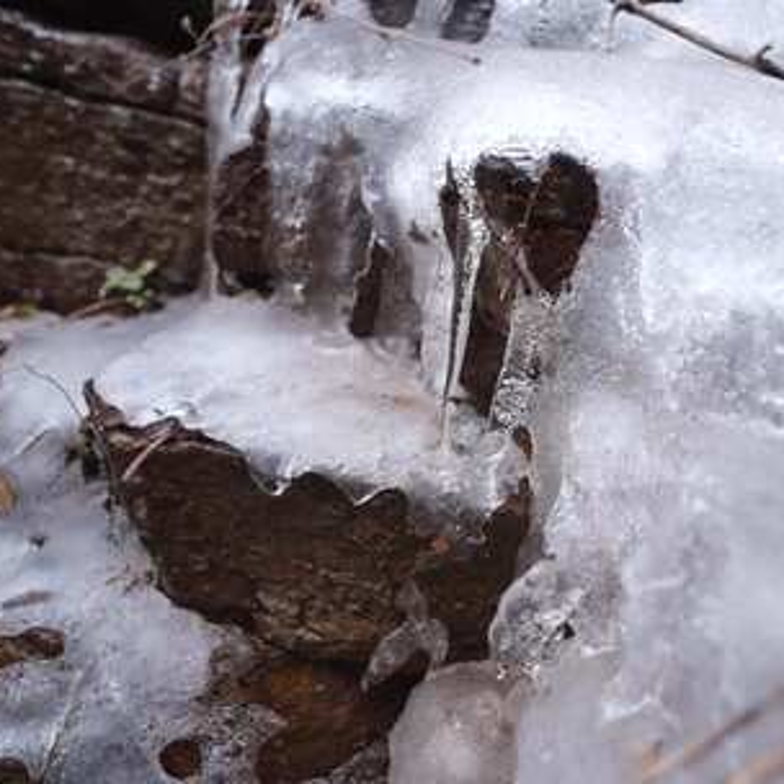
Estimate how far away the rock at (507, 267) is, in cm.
64.8
